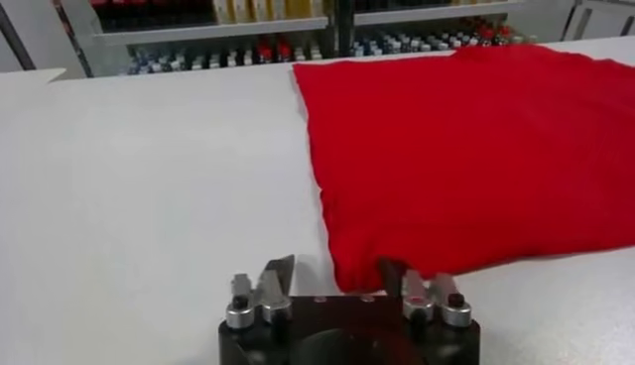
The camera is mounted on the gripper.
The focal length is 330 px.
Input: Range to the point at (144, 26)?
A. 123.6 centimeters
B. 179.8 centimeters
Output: A. 123.6 centimeters
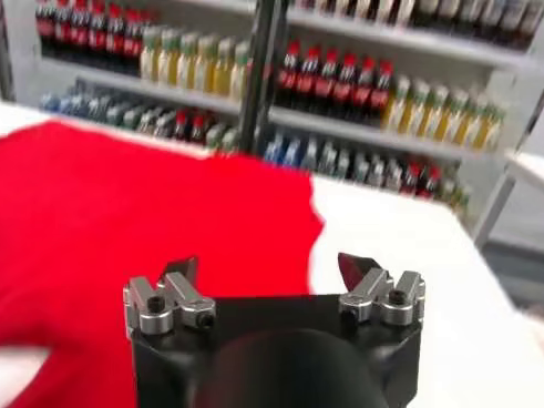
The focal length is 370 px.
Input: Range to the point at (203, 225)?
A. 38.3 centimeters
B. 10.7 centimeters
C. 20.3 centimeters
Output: A. 38.3 centimeters
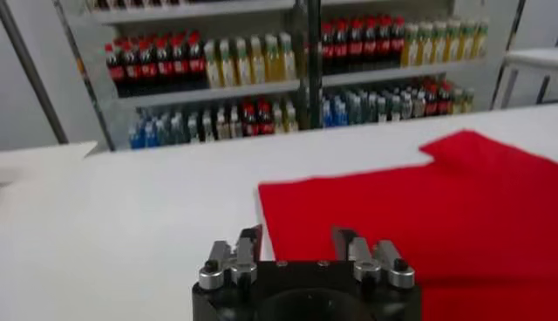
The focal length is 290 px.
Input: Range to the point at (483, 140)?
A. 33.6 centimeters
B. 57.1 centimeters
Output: B. 57.1 centimeters
